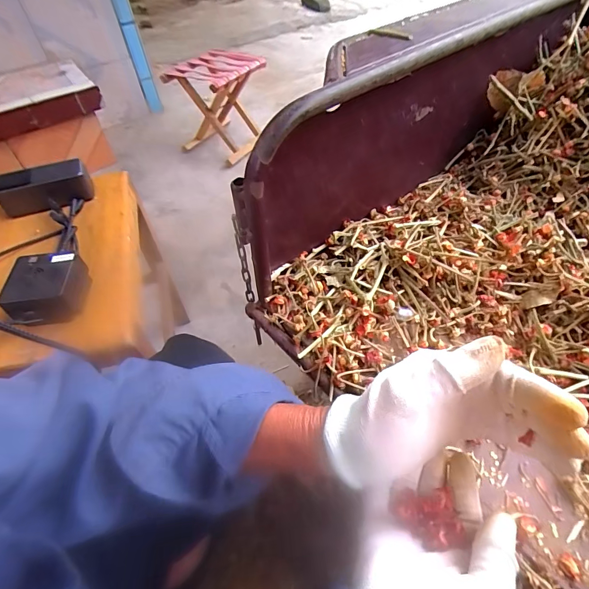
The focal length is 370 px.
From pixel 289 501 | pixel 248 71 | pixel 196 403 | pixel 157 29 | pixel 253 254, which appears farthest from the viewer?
pixel 157 29

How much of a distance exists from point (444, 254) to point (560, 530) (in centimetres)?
28.6

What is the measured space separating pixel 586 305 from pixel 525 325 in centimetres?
6.1

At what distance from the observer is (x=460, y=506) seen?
0.263 metres

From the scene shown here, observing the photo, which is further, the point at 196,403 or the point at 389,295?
the point at 389,295

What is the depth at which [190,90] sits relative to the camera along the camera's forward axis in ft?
4.359

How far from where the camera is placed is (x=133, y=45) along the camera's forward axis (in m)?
1.452

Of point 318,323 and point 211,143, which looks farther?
point 211,143

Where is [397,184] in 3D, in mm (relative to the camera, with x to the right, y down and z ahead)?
(162, -174, 582)

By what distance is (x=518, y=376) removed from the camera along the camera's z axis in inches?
8.51

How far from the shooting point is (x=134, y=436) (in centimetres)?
26.4

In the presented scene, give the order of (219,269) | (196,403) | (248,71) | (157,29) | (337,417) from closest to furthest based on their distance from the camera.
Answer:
(337,417), (196,403), (219,269), (248,71), (157,29)

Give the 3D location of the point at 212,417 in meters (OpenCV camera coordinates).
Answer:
(-0.060, 0.091, 0.272)

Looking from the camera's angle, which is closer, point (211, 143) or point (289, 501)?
point (289, 501)

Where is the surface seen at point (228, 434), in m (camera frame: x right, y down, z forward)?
(-0.048, 0.101, 0.266)

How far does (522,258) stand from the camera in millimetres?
455

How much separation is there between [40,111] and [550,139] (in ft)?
4.492

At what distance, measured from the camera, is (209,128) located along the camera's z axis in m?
1.427

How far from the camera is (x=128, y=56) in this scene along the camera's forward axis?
1460 millimetres

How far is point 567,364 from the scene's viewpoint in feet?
1.283

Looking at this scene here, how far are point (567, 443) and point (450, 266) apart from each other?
0.278 m

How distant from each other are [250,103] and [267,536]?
1.789m

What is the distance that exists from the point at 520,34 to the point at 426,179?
0.233 m
